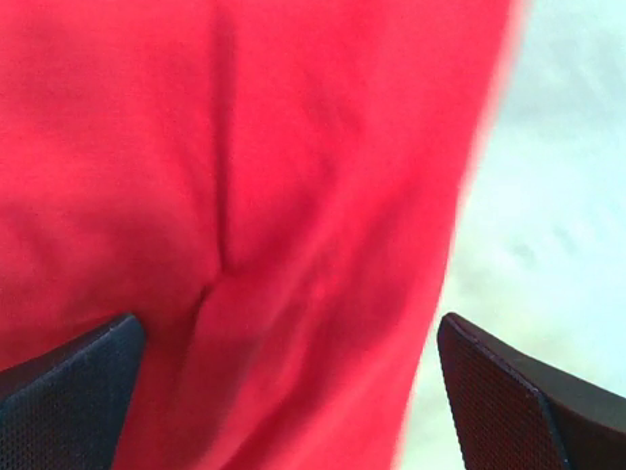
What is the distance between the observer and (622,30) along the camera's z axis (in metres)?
0.23

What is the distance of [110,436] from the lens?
125 millimetres

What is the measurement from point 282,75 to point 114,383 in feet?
0.31

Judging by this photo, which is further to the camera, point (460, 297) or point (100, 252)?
point (460, 297)

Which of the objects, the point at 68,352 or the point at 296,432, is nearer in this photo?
the point at 68,352

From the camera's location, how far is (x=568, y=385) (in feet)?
0.30

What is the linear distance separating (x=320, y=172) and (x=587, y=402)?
0.10 meters

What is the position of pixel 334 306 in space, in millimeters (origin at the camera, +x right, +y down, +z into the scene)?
(7, 24, 178)

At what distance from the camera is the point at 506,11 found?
0.627 ft

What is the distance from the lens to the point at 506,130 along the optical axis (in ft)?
0.69

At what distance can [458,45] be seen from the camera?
0.18 meters

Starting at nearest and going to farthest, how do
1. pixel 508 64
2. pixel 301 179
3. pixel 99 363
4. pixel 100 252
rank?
pixel 99 363 → pixel 100 252 → pixel 301 179 → pixel 508 64

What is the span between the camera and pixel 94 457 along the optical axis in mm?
116

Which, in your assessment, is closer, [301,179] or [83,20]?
[83,20]

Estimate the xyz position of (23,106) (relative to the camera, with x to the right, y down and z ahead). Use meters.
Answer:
(-0.068, -0.030, 0.125)

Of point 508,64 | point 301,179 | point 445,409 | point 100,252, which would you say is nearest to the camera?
point 100,252

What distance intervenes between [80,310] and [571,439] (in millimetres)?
120

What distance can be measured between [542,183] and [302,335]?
0.416 feet

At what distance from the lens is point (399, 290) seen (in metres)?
0.19

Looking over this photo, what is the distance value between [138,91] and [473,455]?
4.71 inches

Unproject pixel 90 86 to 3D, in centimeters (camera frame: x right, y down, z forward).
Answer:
(-5.5, -3.7, 13.1)

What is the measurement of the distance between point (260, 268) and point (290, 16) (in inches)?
2.89

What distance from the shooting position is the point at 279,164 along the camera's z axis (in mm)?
159
